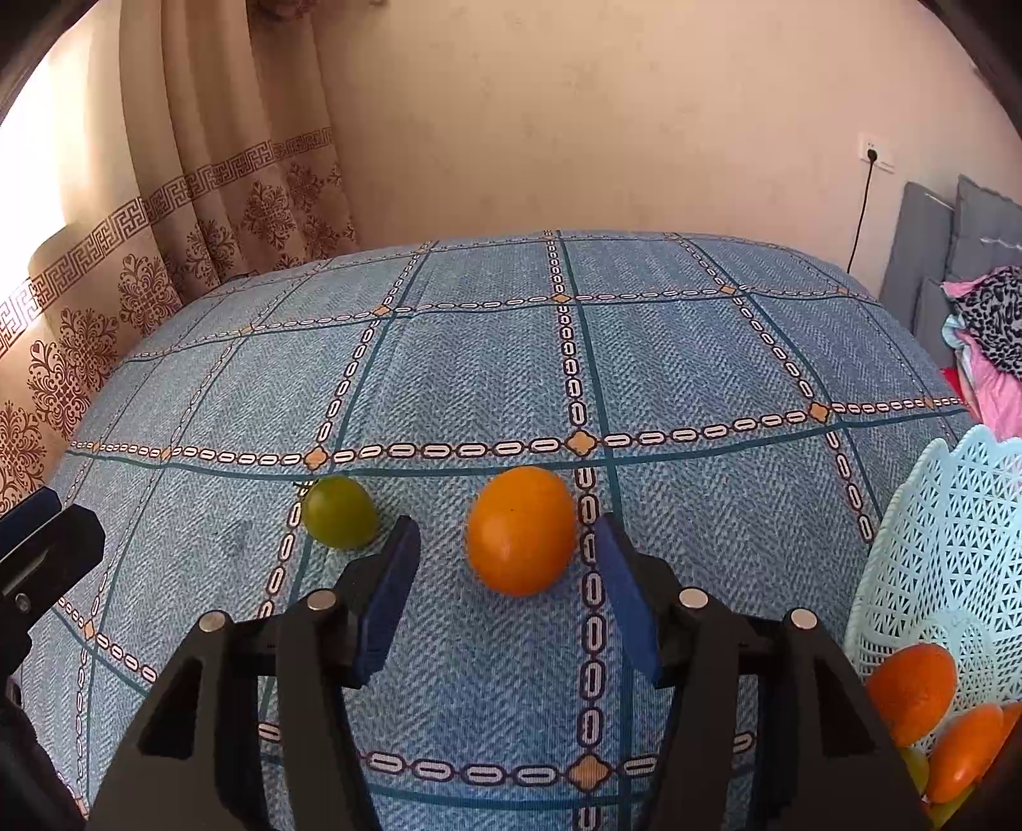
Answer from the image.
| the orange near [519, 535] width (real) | 0.034 meters. |
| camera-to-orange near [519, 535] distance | 0.111 meters. |
